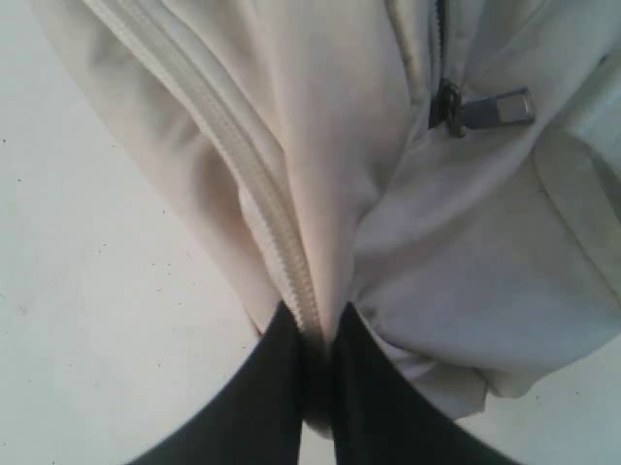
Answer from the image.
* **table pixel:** 88,321
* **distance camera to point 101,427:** 243 millimetres
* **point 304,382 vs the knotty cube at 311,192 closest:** no knotty cube in this image
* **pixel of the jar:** not visible
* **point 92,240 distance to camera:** 259 millimetres
